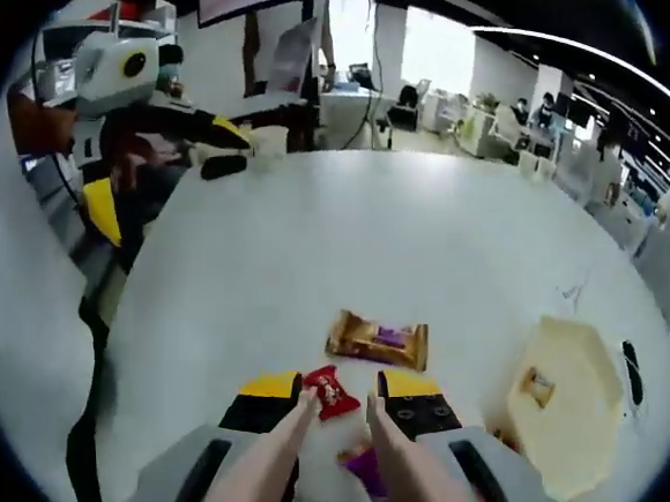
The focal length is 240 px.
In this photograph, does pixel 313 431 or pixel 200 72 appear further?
pixel 200 72

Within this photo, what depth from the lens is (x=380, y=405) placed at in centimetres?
7.7

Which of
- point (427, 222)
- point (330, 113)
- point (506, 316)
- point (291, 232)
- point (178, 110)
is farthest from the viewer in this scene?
point (330, 113)

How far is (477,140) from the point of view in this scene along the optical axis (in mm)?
2926

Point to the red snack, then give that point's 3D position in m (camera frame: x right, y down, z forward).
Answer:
(330, 392), at (-0.003, 0.102, 0.154)

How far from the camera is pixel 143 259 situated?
0.263 metres

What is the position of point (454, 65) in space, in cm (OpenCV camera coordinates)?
(246.3, -394.4, 355.3)

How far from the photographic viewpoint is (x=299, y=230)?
1.031ft

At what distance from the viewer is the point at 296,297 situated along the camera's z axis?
23.5 centimetres

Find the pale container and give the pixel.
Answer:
(567, 406)

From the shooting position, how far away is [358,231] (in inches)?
12.52

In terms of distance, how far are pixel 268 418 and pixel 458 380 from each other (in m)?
0.179

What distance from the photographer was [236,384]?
0.165 meters

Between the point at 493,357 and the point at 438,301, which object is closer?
the point at 493,357

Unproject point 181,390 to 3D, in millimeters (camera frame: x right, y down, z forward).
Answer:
(-131, 117, 152)

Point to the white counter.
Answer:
[347,251]

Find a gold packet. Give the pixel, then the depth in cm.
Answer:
(378,339), 18.1 cm

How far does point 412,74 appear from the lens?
374.5 cm

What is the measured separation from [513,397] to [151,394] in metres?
0.311

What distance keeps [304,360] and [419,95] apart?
2.420 metres

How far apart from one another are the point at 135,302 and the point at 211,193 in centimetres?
24.2
